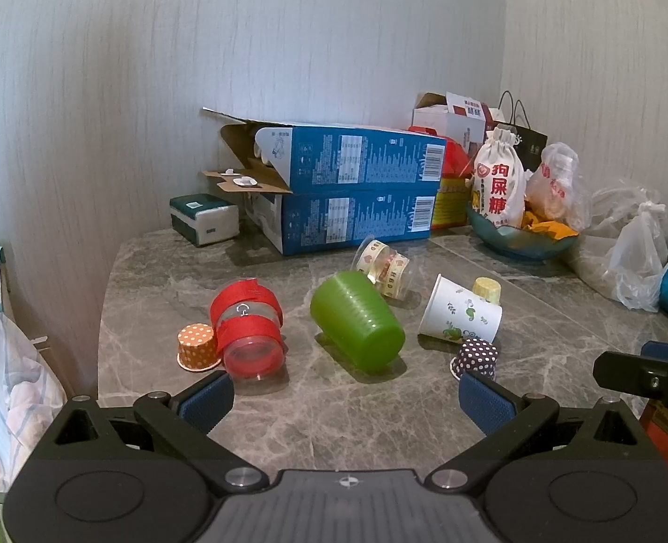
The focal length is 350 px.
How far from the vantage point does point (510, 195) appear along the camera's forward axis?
0.55m

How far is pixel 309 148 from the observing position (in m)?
0.48

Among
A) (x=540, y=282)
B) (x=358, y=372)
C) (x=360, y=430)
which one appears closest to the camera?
(x=360, y=430)

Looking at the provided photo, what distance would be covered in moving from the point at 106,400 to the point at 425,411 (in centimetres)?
28.8

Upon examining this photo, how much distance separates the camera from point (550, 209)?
1.861 feet

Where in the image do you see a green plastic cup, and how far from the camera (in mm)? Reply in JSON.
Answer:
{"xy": [357, 319], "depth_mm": 308}

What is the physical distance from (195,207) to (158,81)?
0.880ft

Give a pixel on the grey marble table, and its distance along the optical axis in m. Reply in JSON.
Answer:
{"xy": [345, 411], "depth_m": 0.275}

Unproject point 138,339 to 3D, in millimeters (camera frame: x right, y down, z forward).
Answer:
(-216, 71, 337)

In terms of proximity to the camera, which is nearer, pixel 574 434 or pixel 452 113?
pixel 574 434

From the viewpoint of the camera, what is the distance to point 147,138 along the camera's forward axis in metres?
0.57

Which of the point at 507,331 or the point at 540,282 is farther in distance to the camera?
the point at 540,282

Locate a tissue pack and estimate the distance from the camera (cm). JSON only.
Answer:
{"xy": [203, 218], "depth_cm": 55.4}

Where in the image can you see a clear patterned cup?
(385, 268)

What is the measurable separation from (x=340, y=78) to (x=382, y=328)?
0.64m

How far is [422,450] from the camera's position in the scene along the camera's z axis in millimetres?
238

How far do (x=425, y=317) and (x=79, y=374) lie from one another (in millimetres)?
788

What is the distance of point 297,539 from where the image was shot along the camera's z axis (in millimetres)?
41

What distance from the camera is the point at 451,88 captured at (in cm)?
87.6

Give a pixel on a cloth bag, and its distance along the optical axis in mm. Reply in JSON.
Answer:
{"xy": [499, 182], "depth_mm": 560}

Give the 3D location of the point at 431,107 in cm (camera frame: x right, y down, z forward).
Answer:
(24.7, -42.5, 80.7)

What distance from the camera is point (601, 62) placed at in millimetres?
630
